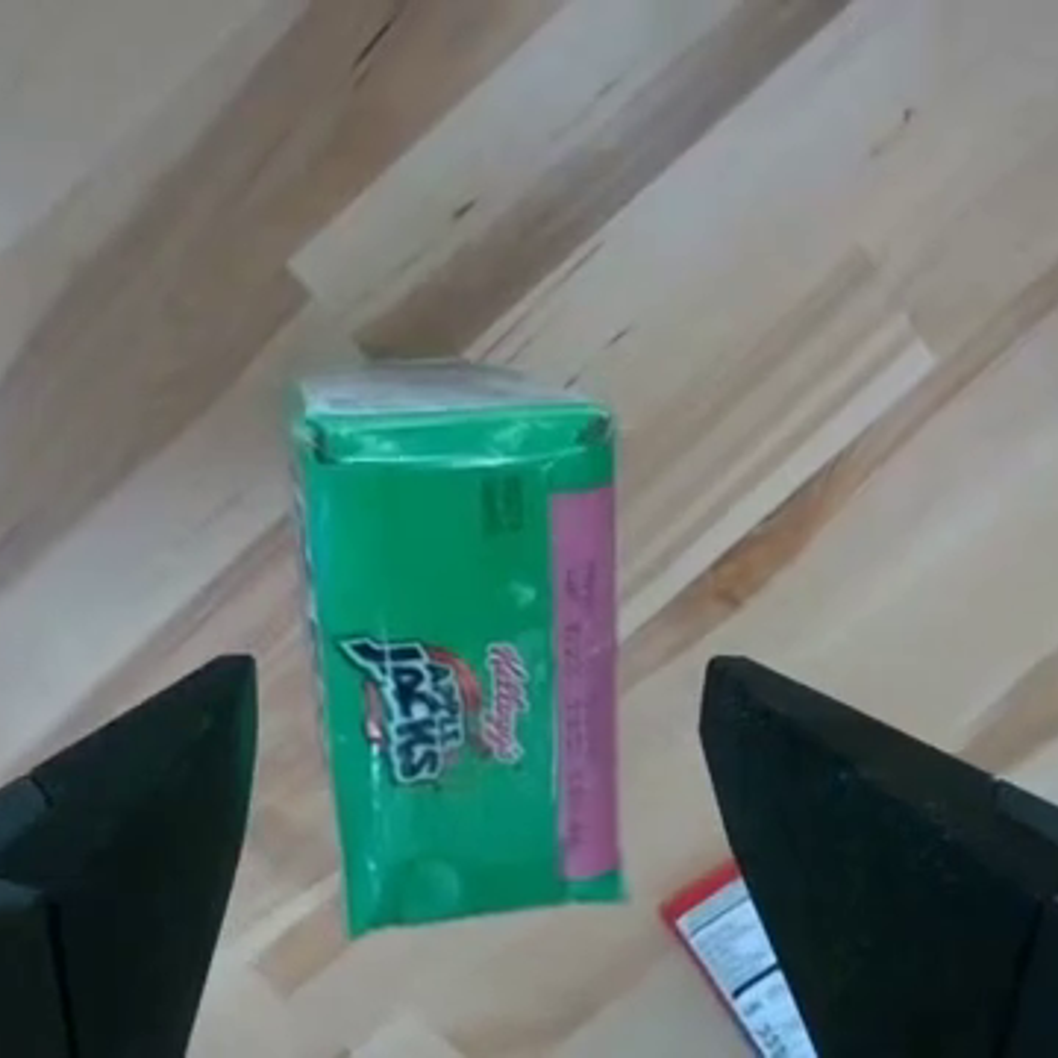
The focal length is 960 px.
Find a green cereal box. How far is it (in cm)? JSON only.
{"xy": [454, 456], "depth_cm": 11.4}
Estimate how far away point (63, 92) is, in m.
0.211
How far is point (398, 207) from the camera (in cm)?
22.6
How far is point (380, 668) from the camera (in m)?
0.119
